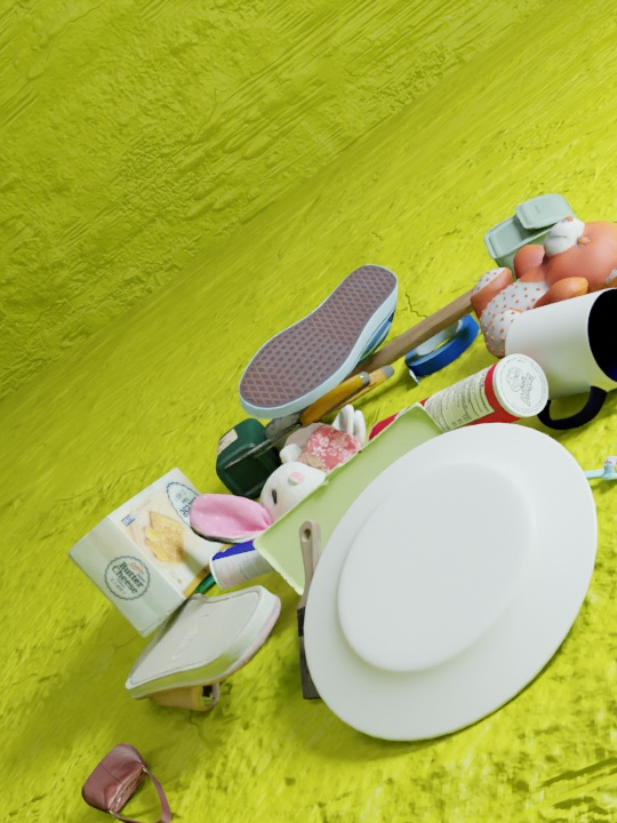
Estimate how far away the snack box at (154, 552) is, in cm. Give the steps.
Edge pixels: (94, 584), (199, 492)
True span parallel to the image plane ≈ 13.6 cm
Apparent span = √((199 − 94)² + (584 − 492)²) = 140 px
Focal length ≈ 1050 px
Distance from the camera = focal length × true span ÷ apparent span = 1050 × 13.6 ÷ 140 = 102.0 cm
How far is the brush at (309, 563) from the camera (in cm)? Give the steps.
Edge pixels: (309, 521), (308, 700)
True span parallel to the image plane ≈ 13.9 cm
Apparent span = √((309 − 308)² + (700 − 521)²) = 179 px
Distance from the camera = focal length × true span ÷ apparent span = 1050 × 13.9 ÷ 179 = 81.5 cm
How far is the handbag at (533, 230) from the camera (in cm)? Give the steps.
Edge pixels: (491, 259), (563, 196)
True span parallel to the image plane ≈ 10.6 cm
Apparent span = √((563 − 491)² + (259 − 196)²) = 96 px
Distance from the camera = focal length × true span ÷ apparent span = 1050 × 10.6 ÷ 96 = 115.9 cm
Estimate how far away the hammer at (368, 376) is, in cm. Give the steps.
Edge pixels: (271, 438), (471, 305)
True span parallel to the image plane ≈ 27.2 cm
Apparent span = √((471 − 271)² + (438 − 305)²) = 240 px
Distance from the camera = focal length × true span ÷ apparent span = 1050 × 27.2 ÷ 240 = 119.0 cm
